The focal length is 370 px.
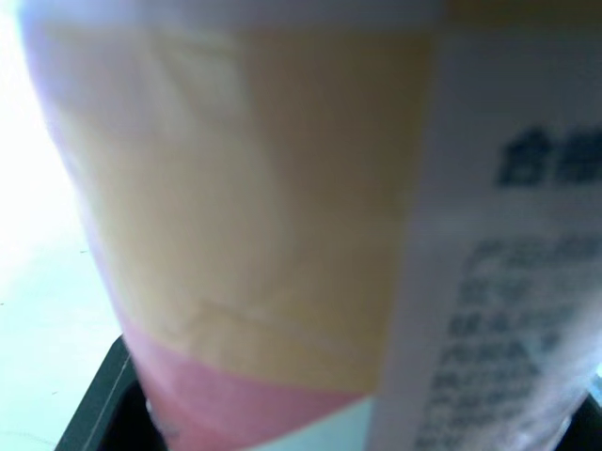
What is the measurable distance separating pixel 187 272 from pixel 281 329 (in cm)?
1.3

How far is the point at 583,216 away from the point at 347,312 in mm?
26

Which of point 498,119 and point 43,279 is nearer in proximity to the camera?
point 498,119

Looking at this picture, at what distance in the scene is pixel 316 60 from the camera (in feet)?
0.106

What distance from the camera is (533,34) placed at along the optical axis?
31mm

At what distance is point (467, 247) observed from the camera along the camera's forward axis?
0.121 ft

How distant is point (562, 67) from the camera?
0.032 metres

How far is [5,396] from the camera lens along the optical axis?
10.3 centimetres

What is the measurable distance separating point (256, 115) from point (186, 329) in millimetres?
28

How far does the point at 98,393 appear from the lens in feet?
0.197

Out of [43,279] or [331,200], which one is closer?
[331,200]

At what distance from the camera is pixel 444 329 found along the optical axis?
4.0 cm

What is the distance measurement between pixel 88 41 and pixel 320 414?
0.164ft

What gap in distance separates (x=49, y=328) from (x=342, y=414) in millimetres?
118

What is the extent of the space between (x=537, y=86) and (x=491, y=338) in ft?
0.086

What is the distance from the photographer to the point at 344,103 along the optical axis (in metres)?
0.033

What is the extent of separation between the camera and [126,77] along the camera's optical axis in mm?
39

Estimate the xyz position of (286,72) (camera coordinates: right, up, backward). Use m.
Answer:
(-0.001, 0.014, -0.033)

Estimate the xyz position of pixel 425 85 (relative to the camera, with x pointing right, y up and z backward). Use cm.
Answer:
(1.1, 1.2, -3.2)

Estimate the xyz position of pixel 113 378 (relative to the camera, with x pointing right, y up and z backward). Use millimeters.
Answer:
(-33, -26, -63)
